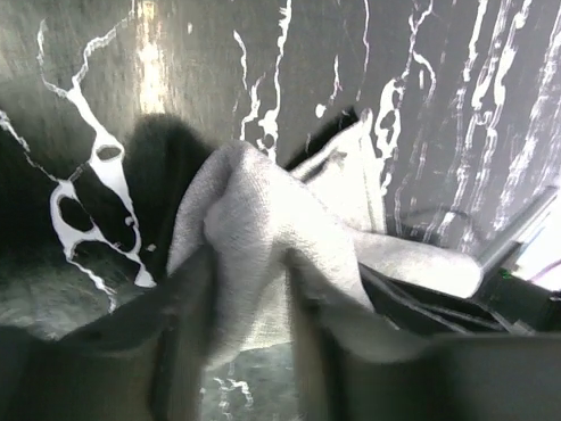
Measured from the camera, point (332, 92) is 19.2 centimetres away.
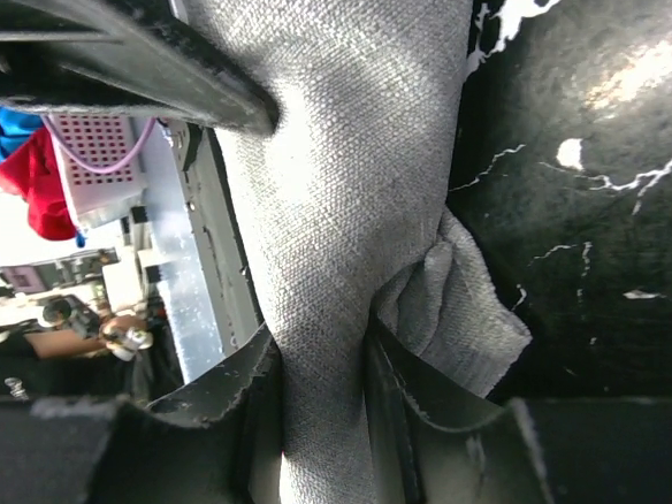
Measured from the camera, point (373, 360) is 10.7 centimetres away.
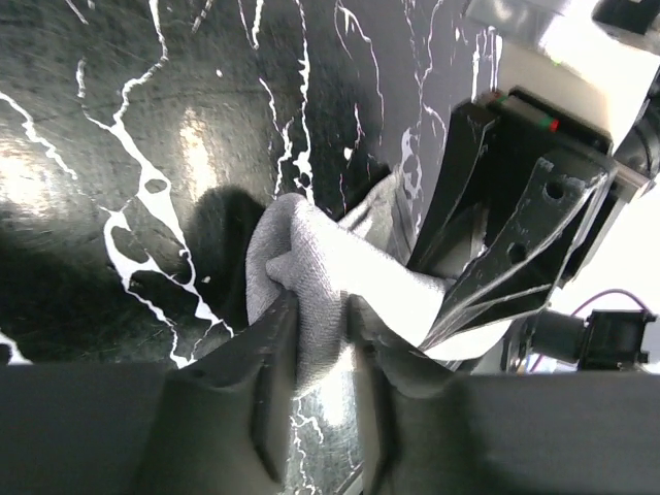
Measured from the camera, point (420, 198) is 25.8 centimetres away.
